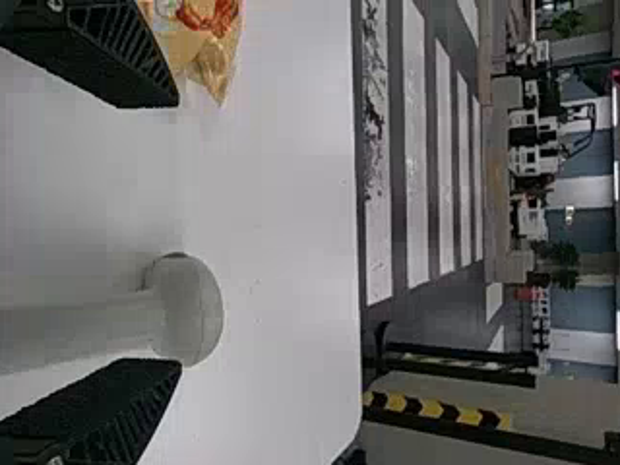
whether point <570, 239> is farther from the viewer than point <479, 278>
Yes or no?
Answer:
Yes.
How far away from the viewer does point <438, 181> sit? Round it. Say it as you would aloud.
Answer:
Three hundred eighty-six centimetres.
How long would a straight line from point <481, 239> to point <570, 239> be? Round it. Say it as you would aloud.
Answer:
Nine hundred five centimetres.
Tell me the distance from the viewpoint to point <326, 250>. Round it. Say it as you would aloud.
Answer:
Fifty-one centimetres.
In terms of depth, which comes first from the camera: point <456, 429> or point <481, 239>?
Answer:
Point <456, 429>.
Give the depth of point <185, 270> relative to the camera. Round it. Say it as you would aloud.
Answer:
Twenty-five centimetres.
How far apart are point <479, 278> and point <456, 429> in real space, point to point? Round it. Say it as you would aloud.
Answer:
Four hundred seventy-five centimetres.
